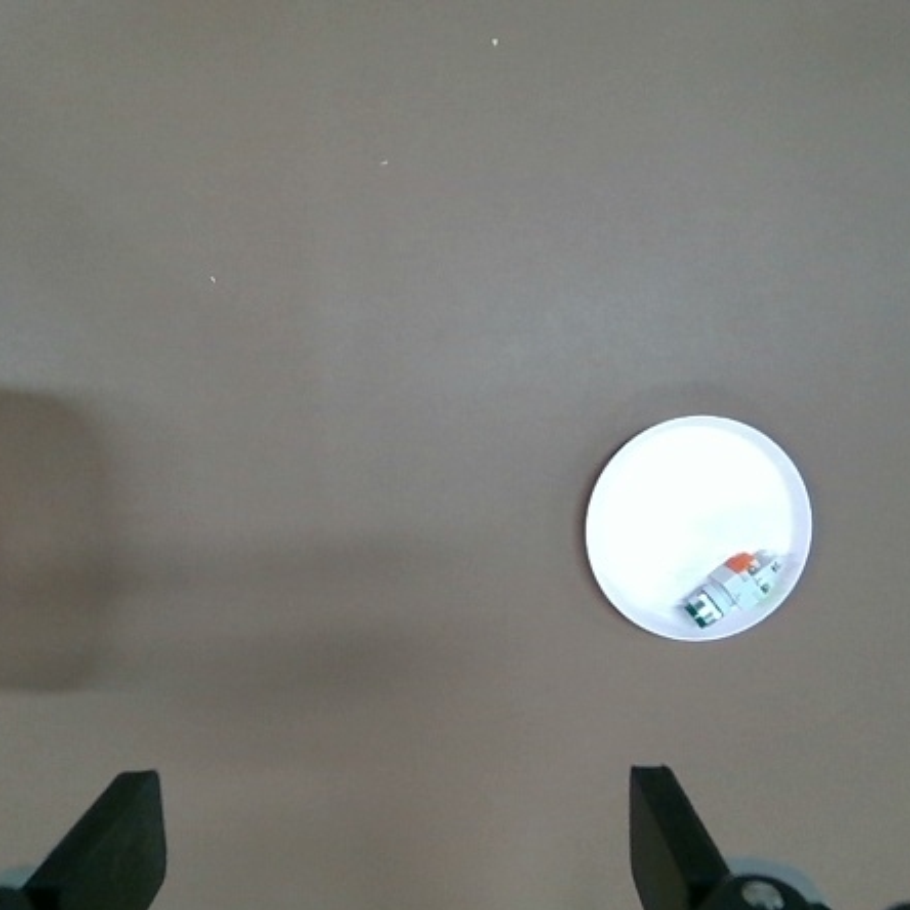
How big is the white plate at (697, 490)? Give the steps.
Physical span ≈ 18.2 cm
Edges: (698, 417), (698, 640)
Span in the image = 640 - 417 = 223 px
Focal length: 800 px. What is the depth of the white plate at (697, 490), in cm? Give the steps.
Distance from the camera = focal length × physical span / span in the image = 800 × 18.2 / 223 = 65.3 cm
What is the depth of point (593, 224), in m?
0.64
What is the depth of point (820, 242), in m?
0.64
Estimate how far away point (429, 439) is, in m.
0.66
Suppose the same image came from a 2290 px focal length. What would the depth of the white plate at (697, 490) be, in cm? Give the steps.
Distance from the camera = focal length × physical span / span in the image = 2290 × 18.2 / 223 = 186.9 cm
